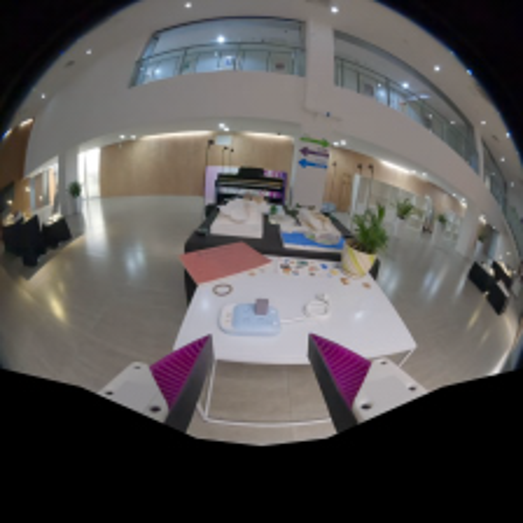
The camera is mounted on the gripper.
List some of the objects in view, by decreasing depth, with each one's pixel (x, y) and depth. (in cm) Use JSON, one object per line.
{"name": "green potted plant", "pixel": [405, 208], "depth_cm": 421.1}
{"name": "red mat", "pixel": [220, 262], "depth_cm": 92.4}
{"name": "green potted plant", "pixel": [358, 255], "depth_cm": 86.0}
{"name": "light blue power strip", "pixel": [236, 318], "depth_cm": 59.3}

